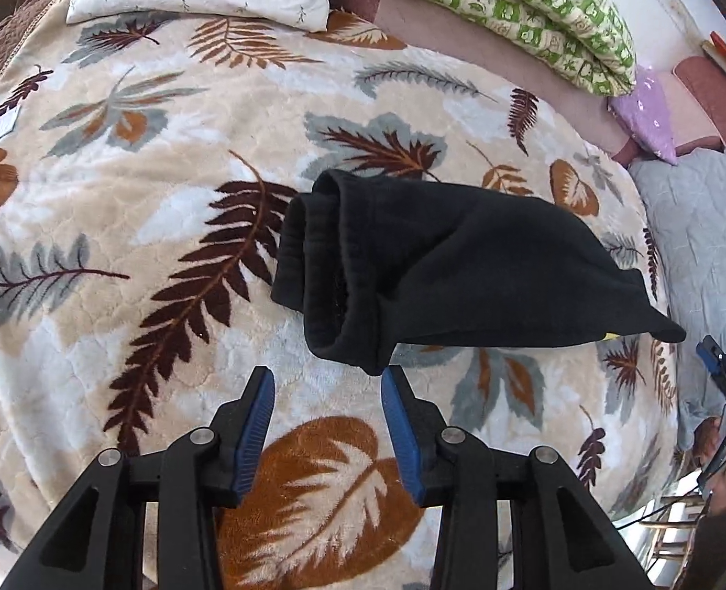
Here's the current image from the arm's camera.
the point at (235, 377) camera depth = 16.6 cm.
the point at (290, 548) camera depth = 14.0 cm.
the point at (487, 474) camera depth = 6.5 cm.
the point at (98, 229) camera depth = 15.8 cm.
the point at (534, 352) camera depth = 25.7 cm.
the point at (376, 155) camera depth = 27.0 cm.
